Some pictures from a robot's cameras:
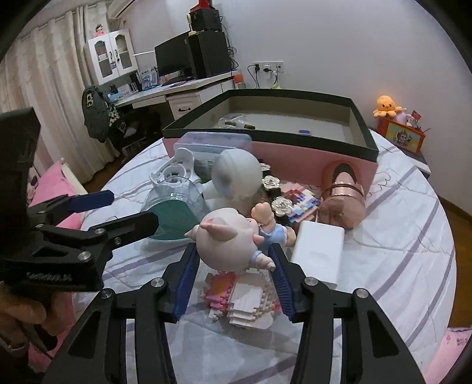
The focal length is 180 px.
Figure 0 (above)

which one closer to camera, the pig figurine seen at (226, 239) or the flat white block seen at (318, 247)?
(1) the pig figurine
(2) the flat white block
(1) the pig figurine
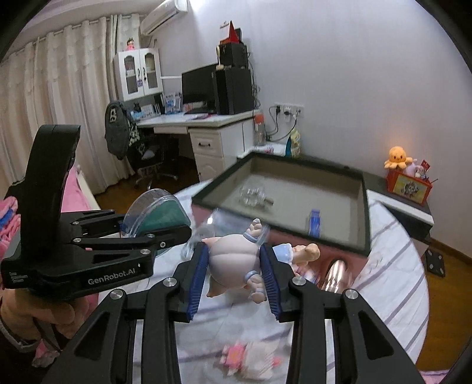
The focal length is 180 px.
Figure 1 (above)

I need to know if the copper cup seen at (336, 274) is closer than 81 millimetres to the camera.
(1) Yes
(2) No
(2) No
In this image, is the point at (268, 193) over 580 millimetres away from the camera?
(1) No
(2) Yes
(1) No
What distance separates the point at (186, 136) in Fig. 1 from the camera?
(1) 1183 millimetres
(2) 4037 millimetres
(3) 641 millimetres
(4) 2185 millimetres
(4) 2185 millimetres
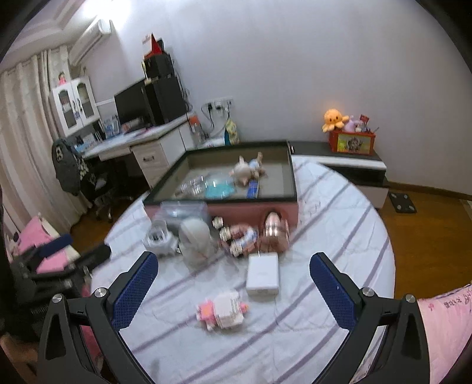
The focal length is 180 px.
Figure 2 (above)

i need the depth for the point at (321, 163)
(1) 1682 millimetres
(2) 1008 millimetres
(2) 1008 millimetres
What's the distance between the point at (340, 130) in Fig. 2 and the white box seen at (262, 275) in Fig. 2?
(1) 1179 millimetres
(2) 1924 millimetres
(1) 1179 millimetres
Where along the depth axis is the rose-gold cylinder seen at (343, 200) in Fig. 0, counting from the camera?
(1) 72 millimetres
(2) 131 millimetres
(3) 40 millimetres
(2) 131 millimetres
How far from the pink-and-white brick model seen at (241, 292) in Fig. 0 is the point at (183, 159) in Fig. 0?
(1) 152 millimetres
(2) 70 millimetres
(1) 152 millimetres
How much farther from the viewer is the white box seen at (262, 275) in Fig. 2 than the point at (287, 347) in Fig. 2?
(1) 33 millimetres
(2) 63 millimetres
(2) 63 millimetres
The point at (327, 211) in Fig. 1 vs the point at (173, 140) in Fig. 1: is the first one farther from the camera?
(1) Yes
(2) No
(2) No
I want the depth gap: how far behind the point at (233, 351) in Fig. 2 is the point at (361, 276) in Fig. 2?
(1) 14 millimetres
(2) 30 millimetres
(2) 30 millimetres
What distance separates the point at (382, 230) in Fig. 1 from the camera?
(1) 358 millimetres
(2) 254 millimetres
(2) 254 millimetres
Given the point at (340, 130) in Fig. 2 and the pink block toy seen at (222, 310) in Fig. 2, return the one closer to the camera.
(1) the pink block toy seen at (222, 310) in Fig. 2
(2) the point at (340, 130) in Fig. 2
(1) the pink block toy seen at (222, 310) in Fig. 2
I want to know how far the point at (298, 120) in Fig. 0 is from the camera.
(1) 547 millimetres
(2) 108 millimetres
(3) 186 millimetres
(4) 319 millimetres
(4) 319 millimetres
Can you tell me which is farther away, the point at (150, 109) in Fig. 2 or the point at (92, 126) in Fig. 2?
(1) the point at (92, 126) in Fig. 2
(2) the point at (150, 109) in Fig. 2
(1) the point at (92, 126) in Fig. 2
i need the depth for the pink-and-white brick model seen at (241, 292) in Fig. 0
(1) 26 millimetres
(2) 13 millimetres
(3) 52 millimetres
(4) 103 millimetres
(4) 103 millimetres
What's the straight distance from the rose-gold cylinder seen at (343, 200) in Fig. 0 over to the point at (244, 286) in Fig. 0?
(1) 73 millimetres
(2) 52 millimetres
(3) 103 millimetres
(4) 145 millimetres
(3) 103 millimetres
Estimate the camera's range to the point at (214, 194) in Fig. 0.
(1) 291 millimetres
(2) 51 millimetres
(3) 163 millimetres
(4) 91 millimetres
(3) 163 millimetres
